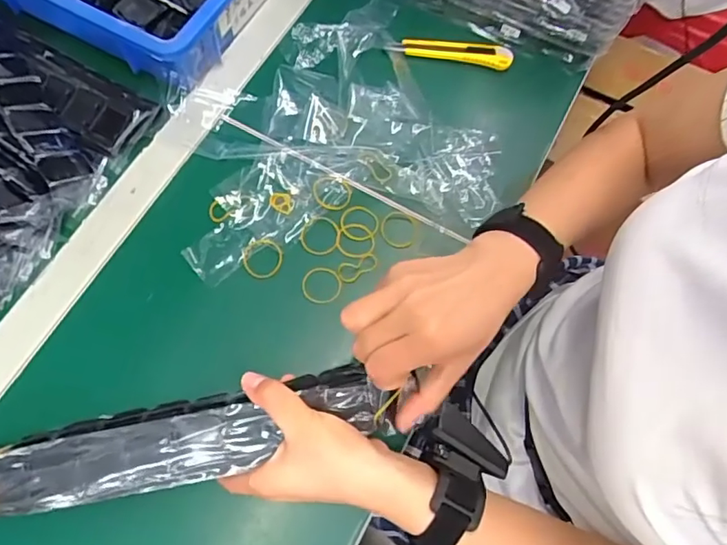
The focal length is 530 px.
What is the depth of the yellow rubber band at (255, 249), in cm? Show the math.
Edge pixels: (241, 258), (283, 258)
Actual span parallel to the image plane: about 3.7 cm
Apparent span = 283 - 241 = 42 px
Distance from the camera = focal length * actual span / apparent span = 530 * 3.7 / 42 = 46.7 cm
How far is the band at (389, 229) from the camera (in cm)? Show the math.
Edge pixels: (379, 229), (418, 229)
Actual span parallel to the image plane: about 3.6 cm
Apparent span = 418 - 379 = 39 px
Distance from the camera = focal length * actual span / apparent span = 530 * 3.6 / 39 = 48.9 cm
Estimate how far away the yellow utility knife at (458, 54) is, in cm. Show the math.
Edge pixels: (392, 44), (512, 63)
Actual span parallel to the image plane: about 12.8 cm
Apparent span = sqrt((512 - 392)^2 + (63 - 44)^2) = 121 px
Distance from the camera = focal length * actual span / apparent span = 530 * 12.8 / 121 = 56.1 cm
